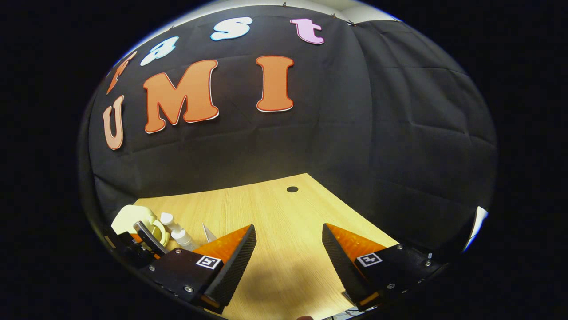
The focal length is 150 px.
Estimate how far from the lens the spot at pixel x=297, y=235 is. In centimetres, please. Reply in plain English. Estimated at 36.7 cm.
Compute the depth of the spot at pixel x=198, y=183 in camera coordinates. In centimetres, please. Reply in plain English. Its depth is about 60.2 cm.
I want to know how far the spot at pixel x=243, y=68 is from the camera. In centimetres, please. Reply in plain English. I'd say 43.3 cm.
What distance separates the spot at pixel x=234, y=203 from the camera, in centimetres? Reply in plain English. Estimated at 54.4 cm.
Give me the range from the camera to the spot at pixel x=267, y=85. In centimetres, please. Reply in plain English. That's 50.8 cm.
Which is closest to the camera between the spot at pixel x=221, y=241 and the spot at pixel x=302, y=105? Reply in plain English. The spot at pixel x=221, y=241.
